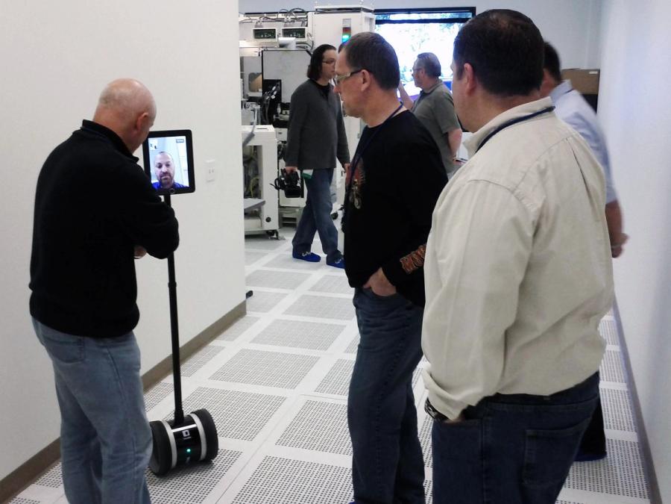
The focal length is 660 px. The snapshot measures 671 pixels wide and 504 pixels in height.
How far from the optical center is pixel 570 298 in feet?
3.96

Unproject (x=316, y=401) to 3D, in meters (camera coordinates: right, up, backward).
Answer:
(-0.09, -0.72, -3.16)

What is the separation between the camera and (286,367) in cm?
355

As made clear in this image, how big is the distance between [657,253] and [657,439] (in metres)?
0.74

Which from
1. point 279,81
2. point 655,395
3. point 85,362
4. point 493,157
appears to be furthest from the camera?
point 279,81

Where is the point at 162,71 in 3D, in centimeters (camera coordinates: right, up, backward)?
(-85, 88, -321)

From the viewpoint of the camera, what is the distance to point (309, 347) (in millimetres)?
3826

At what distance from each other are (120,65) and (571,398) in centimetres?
240

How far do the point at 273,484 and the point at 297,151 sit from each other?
3.28 m

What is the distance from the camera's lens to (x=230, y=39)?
12.9 ft

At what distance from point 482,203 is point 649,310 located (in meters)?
2.05

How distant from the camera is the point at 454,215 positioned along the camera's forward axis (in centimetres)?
119

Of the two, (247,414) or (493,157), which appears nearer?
(493,157)

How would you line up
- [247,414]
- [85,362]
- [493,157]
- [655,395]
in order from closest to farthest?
[493,157], [85,362], [655,395], [247,414]

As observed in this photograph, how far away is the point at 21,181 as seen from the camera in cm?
234

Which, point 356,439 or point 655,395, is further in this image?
point 655,395

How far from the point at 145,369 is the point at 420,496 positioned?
1.60 meters

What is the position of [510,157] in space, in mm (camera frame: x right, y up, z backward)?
(314, 170, -1184)

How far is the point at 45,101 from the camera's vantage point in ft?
8.00

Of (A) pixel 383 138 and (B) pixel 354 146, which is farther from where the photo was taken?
(B) pixel 354 146

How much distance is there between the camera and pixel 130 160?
1.79 metres

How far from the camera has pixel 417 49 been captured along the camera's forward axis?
1041cm

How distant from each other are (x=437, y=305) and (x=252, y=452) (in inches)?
68.4
